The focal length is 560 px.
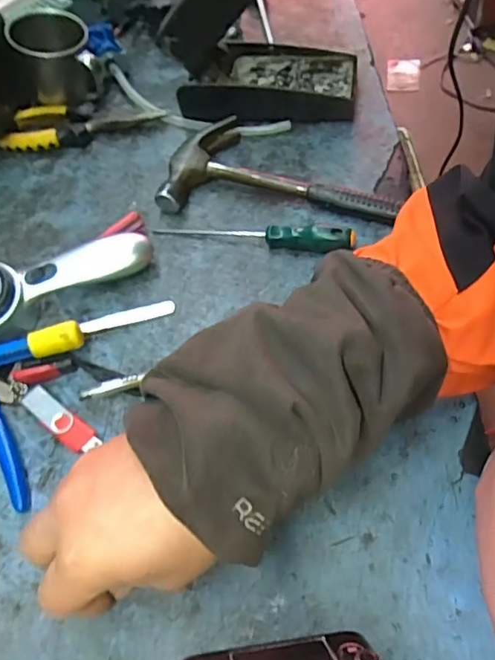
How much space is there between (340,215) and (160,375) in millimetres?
234

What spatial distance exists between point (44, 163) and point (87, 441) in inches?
11.70

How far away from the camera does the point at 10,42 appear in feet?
1.78

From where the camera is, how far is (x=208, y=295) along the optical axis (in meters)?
0.44

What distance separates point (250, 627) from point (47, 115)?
49.8 cm

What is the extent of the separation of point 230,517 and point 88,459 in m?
0.09

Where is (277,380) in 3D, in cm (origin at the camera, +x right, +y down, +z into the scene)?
(1.5, 2.4, 26.7)

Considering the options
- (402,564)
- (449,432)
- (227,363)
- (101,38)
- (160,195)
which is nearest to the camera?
(227,363)

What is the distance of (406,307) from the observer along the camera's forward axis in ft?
1.00

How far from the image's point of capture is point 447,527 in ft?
1.06

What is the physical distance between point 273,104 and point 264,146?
3.6cm

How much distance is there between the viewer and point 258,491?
25.6 cm

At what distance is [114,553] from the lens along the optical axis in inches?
10.02

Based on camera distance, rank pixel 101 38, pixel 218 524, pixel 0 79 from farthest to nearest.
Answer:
pixel 101 38, pixel 0 79, pixel 218 524

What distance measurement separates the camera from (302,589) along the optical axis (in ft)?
1.05

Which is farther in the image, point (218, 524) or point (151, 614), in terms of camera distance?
point (151, 614)

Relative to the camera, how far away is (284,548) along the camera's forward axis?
1.094 ft

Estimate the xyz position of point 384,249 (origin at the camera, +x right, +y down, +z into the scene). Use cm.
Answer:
(8.3, -4.8, 33.7)

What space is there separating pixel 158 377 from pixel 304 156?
0.29 m

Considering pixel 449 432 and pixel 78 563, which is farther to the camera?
pixel 449 432

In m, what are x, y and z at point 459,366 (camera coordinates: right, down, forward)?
(0.125, 0.021, 0.322)

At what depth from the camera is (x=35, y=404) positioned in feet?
1.31

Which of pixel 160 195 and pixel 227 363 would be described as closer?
pixel 227 363
